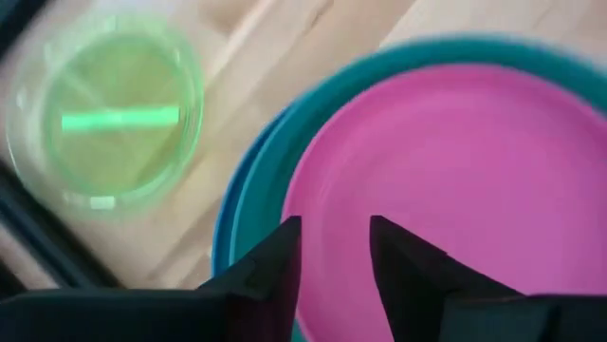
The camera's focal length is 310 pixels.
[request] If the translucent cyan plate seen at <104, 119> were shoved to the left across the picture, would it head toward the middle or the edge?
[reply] the edge
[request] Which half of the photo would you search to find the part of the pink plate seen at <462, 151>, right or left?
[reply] right
